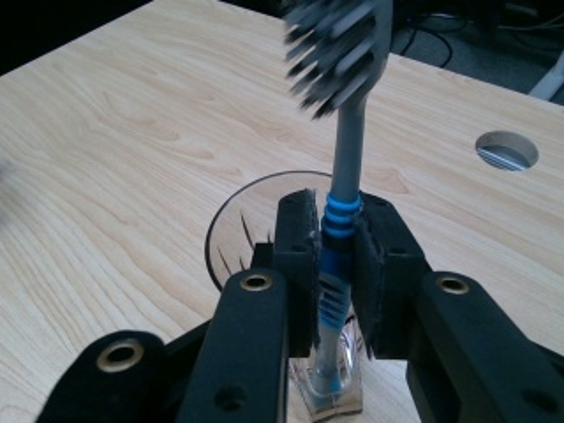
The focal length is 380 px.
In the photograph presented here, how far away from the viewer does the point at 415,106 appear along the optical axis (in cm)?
36.5

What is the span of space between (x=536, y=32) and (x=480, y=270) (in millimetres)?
1819

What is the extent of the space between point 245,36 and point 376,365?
16.98 inches

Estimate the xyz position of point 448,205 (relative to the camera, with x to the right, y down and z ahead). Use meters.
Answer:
(0.128, -0.005, 0.287)

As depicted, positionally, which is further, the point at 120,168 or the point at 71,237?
the point at 120,168

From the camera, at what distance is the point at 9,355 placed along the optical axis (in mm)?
256

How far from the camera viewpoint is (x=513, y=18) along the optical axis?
1.652m

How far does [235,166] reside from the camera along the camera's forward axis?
1.128 feet

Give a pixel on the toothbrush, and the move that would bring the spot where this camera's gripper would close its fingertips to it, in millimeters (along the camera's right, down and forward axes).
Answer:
(342, 133), offset (-1, -25, -29)

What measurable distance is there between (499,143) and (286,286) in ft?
1.114

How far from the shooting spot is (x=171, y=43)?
0.506 meters

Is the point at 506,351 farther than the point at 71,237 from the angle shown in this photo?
No

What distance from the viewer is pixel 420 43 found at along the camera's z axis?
1.631m

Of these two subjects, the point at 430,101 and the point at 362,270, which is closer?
the point at 362,270

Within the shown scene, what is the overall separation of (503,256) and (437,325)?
0.750 ft

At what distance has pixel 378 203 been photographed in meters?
0.100

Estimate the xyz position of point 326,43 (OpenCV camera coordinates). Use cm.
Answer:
(0.8, -3.1, 7.0)

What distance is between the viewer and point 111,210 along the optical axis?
32.8cm
